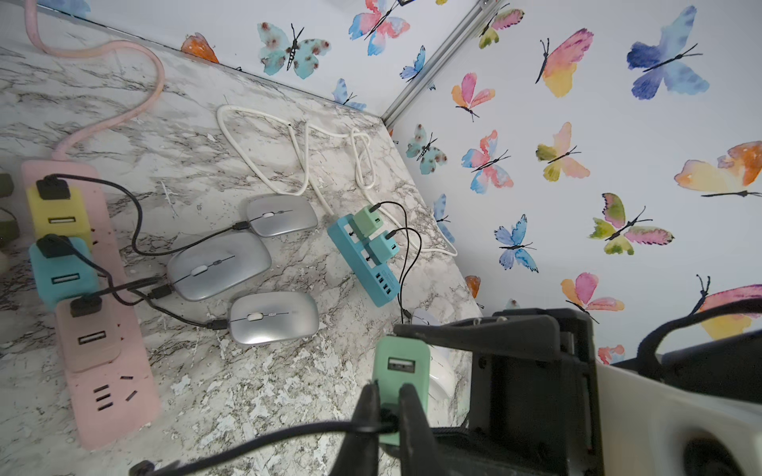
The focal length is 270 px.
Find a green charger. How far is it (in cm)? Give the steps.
Pixel: (403, 356)
Endpoints: (373, 374), (429, 377)
Size in the image = √((429 - 373)² + (377 - 374)²) = 56 px
Actual size ≈ 2.1 cm
Depth = focal length · actual size / size in the image = 270 · 2.1 / 56 = 10.1 cm
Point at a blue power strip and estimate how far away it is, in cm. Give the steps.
Pixel: (377, 278)
Endpoints: (337, 220), (391, 300)
Size in the image = √((391 - 337)² + (300 - 220)²) = 97 px
Actual size ≈ 15.8 cm
Depth = focal length · actual size / size in the image = 270 · 15.8 / 97 = 44.0 cm
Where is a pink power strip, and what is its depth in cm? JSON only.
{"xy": [115, 397], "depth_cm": 20.5}
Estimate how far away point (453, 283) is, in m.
0.691
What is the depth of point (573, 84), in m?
0.596
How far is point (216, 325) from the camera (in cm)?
29.0
